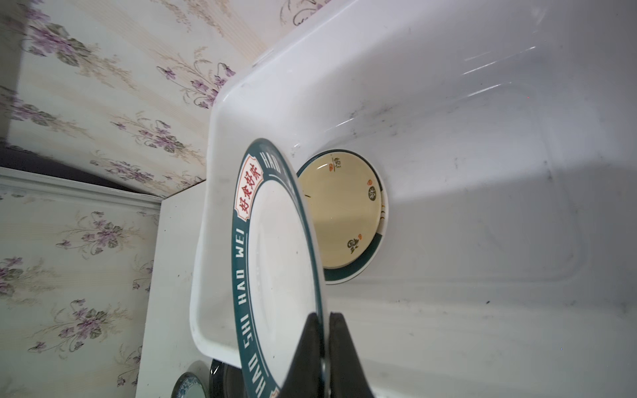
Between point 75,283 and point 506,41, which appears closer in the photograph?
point 506,41

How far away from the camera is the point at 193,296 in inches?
10.14

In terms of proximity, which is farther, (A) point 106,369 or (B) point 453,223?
(A) point 106,369

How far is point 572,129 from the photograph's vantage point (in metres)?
0.210

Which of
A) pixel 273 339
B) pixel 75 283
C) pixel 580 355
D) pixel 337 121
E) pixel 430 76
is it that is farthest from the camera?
pixel 75 283

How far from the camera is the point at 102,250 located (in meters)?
0.631

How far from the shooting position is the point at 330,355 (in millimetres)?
67

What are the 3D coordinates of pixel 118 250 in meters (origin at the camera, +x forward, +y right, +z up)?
(0.660, -0.604, -0.147)

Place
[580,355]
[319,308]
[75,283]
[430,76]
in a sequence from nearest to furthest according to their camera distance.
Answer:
1. [319,308]
2. [580,355]
3. [430,76]
4. [75,283]

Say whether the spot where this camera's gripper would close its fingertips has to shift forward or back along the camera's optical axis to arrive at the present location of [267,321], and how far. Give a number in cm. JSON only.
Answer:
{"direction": "forward", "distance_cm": 7.2}

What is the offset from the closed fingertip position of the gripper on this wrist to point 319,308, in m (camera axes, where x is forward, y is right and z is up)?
(-0.007, 0.000, 0.010)

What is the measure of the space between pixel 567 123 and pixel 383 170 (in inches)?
7.11

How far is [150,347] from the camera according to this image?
58.5 cm

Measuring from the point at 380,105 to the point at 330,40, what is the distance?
113 mm

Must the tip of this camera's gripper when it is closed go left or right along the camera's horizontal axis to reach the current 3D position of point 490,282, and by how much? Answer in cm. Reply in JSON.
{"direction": "right", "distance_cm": 17.0}

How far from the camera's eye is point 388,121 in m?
0.319

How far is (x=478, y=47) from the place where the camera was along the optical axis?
0.232 m

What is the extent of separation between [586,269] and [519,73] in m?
0.190

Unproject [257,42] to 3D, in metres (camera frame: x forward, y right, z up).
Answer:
(0.306, -0.089, 0.200)

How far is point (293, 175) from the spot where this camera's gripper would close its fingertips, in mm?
64

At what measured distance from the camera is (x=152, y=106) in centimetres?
41.3

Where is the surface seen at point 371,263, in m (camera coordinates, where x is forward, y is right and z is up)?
(0.292, 0.065, -0.081)

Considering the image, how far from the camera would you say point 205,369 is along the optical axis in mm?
447

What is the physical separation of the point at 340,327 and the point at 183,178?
0.699 meters

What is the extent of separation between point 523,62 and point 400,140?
141 mm

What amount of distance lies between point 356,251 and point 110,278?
29.66 inches
